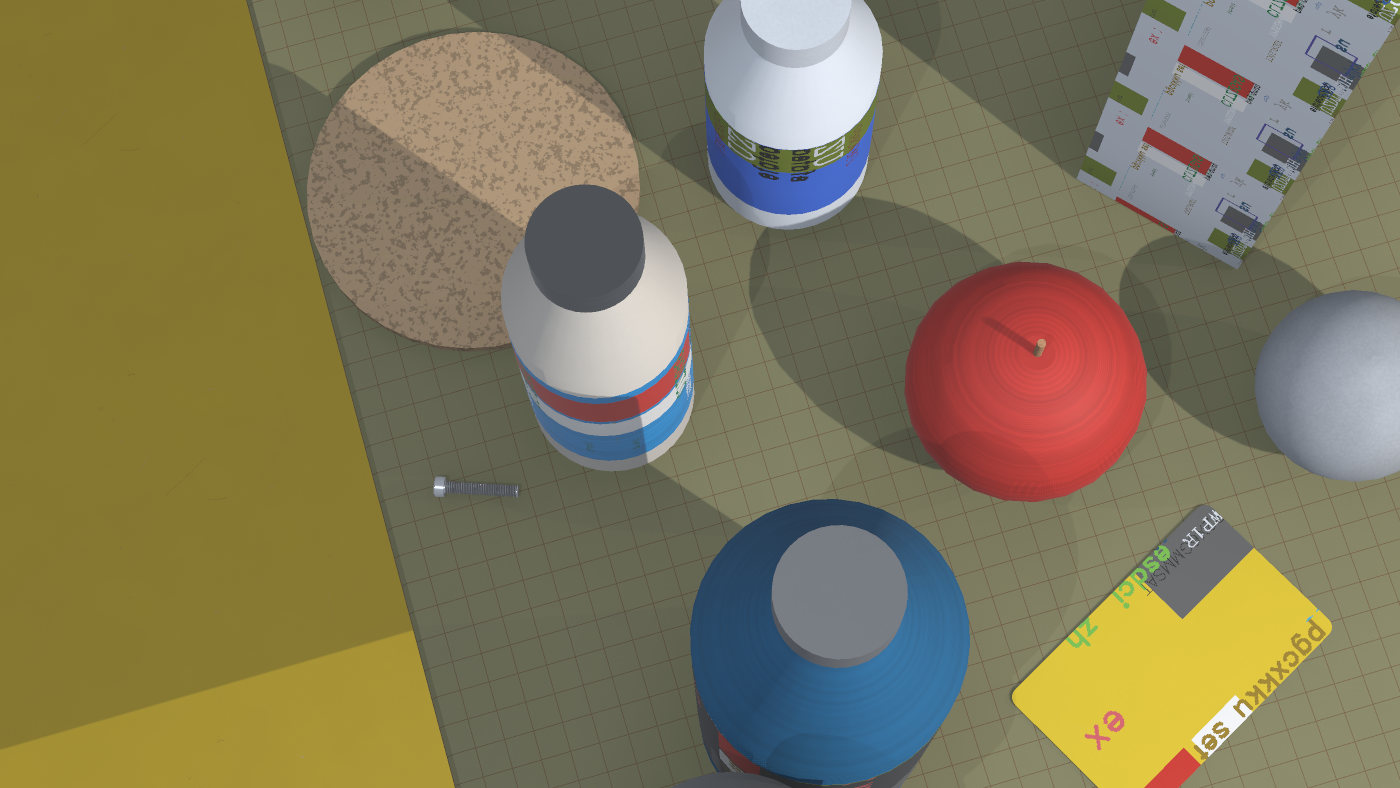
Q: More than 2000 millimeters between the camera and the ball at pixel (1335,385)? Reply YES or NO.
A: NO.
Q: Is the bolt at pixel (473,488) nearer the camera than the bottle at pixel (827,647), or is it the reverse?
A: bottle
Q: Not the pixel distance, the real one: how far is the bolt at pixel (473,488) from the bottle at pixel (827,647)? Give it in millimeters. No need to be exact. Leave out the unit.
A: 239
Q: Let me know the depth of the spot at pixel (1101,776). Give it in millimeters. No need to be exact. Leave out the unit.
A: 752
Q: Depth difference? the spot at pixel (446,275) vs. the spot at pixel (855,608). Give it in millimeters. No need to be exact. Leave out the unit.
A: 232
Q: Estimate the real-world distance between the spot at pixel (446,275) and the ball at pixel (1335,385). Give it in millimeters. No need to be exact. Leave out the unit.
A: 271
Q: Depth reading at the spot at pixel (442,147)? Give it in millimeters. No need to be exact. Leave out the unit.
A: 801
